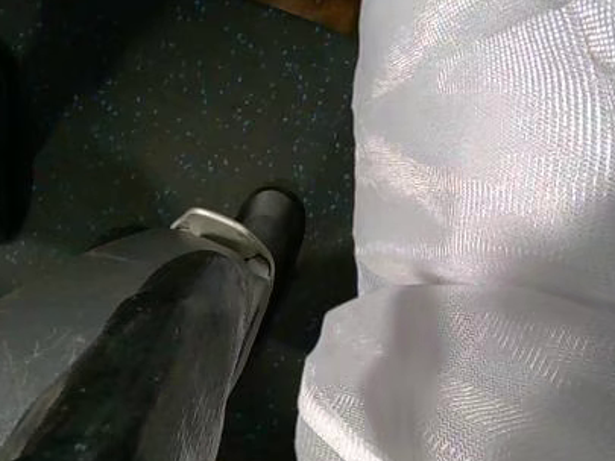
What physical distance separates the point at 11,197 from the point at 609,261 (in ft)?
2.081

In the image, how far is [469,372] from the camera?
13.8 centimetres

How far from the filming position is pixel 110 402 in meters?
0.061

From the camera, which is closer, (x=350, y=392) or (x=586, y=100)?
(x=586, y=100)

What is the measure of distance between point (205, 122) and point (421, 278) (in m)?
0.461

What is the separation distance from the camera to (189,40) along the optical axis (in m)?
0.606

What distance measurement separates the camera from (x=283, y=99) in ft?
1.971

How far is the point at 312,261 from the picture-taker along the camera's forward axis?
2.032ft

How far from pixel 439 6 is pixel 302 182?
18.07 inches

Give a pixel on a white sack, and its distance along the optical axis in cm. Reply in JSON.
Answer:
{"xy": [583, 128], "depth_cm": 11.1}

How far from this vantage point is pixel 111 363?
6.5cm

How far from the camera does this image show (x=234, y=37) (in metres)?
0.600

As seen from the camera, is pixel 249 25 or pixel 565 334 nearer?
pixel 565 334

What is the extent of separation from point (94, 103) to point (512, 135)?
0.562 m

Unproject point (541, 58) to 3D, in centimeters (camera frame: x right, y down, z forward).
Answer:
(4.6, -3.4, 11.9)

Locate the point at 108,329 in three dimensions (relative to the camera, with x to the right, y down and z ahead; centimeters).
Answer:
(-2.3, 1.2, 7.2)

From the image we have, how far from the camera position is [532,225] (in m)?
0.130

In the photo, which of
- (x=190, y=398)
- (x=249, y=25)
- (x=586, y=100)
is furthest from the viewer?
(x=249, y=25)
